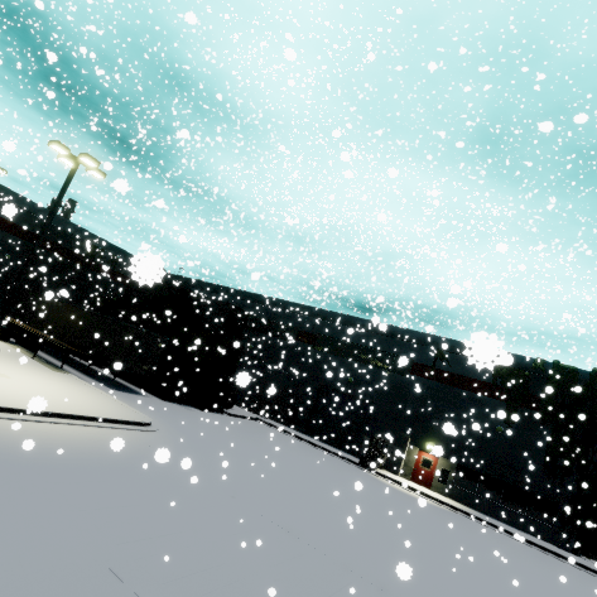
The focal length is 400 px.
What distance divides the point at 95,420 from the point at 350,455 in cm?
2116

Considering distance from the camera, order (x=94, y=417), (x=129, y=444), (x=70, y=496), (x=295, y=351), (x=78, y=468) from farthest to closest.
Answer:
(x=295, y=351) > (x=94, y=417) > (x=129, y=444) > (x=78, y=468) > (x=70, y=496)

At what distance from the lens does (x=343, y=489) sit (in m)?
20.0

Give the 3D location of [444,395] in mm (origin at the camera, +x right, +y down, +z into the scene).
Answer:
(10864, 7316, 29811)

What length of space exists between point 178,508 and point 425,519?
14.4 meters

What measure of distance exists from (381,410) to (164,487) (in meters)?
22.7

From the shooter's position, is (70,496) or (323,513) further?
(323,513)

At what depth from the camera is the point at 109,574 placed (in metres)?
6.87

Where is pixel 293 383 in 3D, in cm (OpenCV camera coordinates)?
(-44, 770, 3591)

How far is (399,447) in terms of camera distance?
2984 centimetres

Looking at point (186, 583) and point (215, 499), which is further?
point (215, 499)

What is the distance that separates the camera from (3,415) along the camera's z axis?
12.6m

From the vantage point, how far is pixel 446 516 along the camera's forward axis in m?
22.3

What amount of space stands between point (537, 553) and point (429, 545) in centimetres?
1035

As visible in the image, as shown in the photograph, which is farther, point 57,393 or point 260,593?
point 57,393

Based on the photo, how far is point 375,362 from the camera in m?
33.3

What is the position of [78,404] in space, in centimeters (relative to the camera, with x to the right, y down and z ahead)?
(-916, 449, 1666)

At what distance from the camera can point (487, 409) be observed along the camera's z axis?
91.2 feet

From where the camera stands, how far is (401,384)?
31571 mm

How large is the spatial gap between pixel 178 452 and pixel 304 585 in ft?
27.9

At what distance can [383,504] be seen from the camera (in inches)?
779

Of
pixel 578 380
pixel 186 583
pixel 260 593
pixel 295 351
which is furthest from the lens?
pixel 295 351

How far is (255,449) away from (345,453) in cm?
1169
